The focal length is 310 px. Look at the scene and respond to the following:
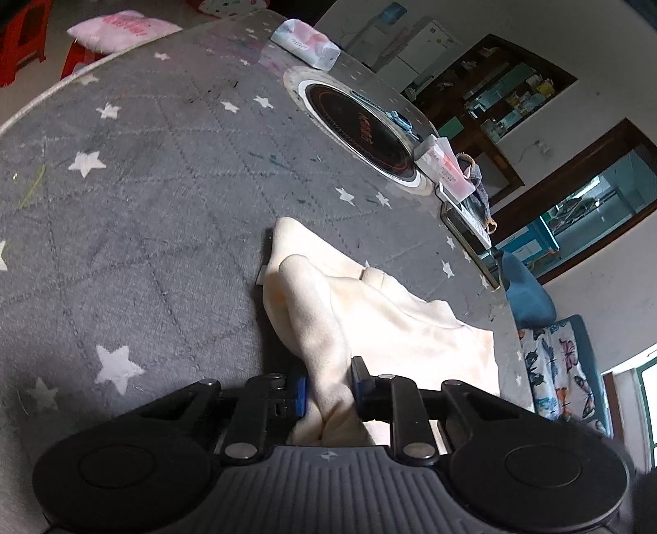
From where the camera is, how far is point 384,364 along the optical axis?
7.61 inches

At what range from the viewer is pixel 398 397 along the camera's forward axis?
0.292 feet

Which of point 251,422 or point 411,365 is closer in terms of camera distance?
point 251,422

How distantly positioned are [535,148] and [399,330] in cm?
303.0

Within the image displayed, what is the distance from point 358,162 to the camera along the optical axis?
1.169 feet

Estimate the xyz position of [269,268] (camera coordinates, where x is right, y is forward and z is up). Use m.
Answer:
(-0.037, 0.184, 0.013)

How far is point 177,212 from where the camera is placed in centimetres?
16.7

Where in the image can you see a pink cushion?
[122, 30]

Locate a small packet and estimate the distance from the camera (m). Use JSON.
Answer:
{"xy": [445, 166], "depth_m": 0.489}

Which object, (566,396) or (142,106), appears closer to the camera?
(142,106)

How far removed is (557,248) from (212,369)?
3959 mm

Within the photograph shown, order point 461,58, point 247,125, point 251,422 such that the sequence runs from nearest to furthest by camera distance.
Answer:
1. point 251,422
2. point 247,125
3. point 461,58

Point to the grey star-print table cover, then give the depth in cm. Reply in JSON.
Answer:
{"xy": [122, 229], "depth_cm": 13.9}

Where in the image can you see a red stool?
(22,44)

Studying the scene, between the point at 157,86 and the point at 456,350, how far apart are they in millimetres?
370

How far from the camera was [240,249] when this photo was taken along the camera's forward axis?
18.6 centimetres

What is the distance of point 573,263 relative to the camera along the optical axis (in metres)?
1.667

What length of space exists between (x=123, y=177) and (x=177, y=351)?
0.117 metres

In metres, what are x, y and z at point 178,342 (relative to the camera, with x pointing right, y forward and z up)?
(-0.075, 0.136, -0.026)

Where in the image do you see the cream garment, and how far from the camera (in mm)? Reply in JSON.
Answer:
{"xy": [369, 324], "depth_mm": 199}

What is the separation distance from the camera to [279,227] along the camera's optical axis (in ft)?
0.666

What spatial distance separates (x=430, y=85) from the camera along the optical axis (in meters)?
3.785

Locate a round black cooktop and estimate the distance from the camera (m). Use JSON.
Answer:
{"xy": [361, 131], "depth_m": 0.440}
